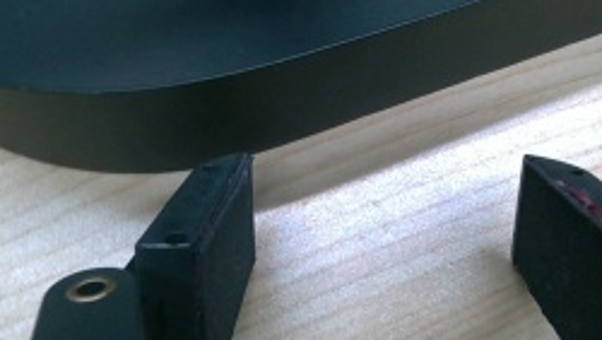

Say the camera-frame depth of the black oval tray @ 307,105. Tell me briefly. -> The black oval tray @ 307,105 sits about 4.3 inches away.
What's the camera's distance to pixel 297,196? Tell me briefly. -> I'd say 4.5 inches.
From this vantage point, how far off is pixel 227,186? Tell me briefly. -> Looks like 3.3 inches.
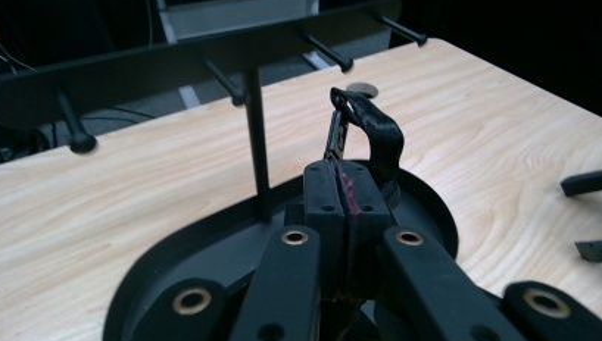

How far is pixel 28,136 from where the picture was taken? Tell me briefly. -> It's 51.2 inches away.
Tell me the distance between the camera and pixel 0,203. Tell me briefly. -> The camera is 13.1 inches from pixel 0,203.
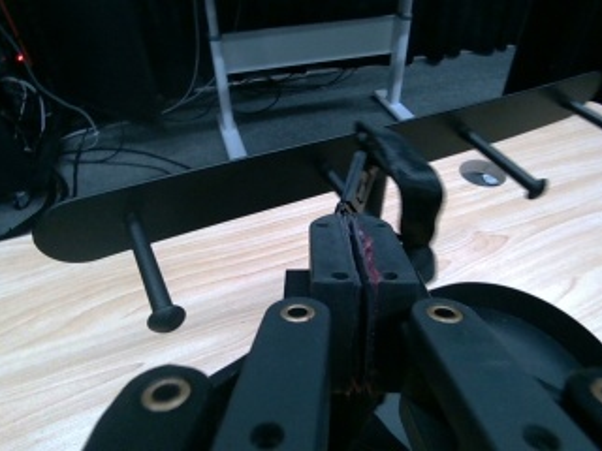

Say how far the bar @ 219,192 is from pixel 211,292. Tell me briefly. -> Roughly 8.7 inches.
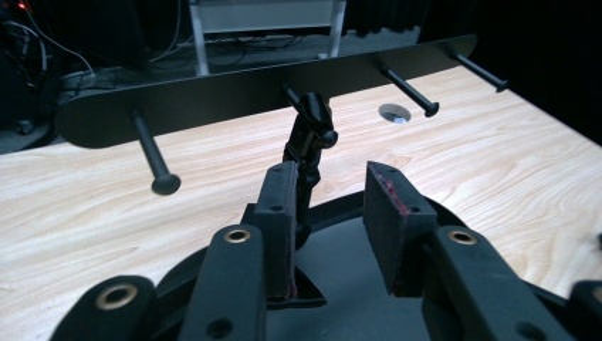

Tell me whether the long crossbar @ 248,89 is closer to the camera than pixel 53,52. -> Yes.
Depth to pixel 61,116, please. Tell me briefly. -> 4.2 inches.
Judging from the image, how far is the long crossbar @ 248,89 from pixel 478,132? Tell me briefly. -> Straight line: 16.7 inches.
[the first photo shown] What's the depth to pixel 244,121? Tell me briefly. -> About 4.2 inches from the camera.
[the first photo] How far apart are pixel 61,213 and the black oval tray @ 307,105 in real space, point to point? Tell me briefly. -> Around 2.3 inches.
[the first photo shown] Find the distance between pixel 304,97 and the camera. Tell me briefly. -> The depth is 4.2 inches.
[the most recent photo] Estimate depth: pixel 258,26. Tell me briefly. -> About 59.8 inches from the camera.
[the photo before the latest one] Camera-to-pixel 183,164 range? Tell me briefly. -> It's roughly 61.8 inches from the lens.
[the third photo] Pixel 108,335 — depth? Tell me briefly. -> That's 12.3 inches.
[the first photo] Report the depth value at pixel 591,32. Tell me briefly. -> About 5.2 inches.
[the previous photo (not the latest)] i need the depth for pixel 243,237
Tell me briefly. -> It's 15.0 inches away.
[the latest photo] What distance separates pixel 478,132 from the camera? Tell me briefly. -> 17.8 inches or so.
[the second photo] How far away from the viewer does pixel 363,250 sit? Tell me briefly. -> The camera is 3.2 inches from pixel 363,250.
